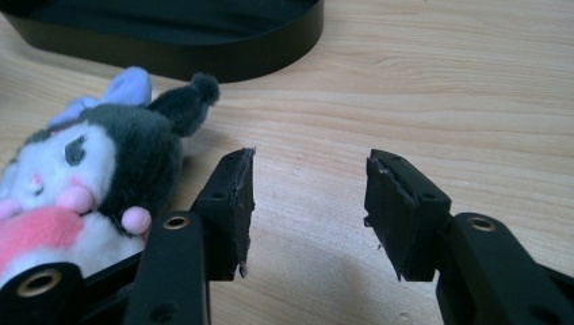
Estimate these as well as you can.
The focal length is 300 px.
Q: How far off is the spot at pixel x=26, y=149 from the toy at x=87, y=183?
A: About 3.8 centimetres.
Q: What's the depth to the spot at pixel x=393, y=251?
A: About 8.2 centimetres.
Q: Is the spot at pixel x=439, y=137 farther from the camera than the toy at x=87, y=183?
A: Yes.
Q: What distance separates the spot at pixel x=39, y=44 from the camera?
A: About 24.1 centimetres.
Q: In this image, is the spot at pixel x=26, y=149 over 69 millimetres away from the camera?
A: Yes.
